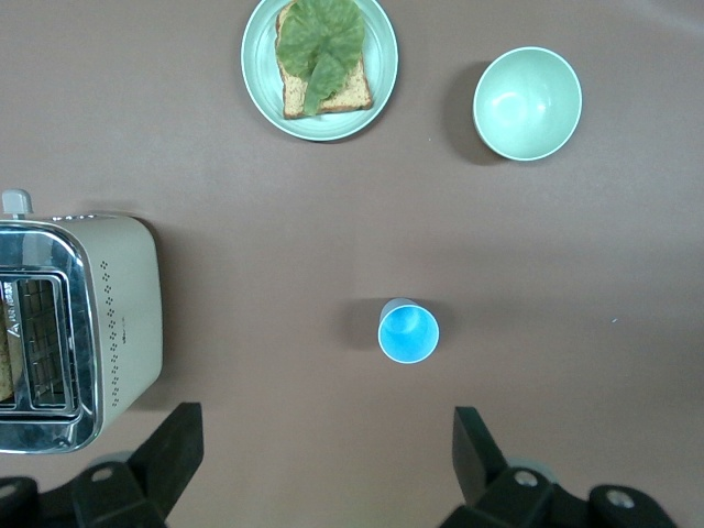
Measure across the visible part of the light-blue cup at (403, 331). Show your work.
Physical size ≈ 8.3 cm
Edges: (378, 331), (438, 331)
Size in pixels = 438 - 378 = 60 px
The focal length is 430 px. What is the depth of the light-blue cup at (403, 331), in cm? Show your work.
Depth = focal length × physical size / size in pixels = 430 × 8.3 / 60 = 59.5 cm
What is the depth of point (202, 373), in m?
0.63
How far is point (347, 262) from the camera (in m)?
0.61
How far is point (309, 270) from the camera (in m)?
0.61
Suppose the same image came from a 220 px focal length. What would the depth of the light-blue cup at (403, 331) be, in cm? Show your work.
Depth = focal length × physical size / size in pixels = 220 × 8.3 / 60 = 30.4 cm
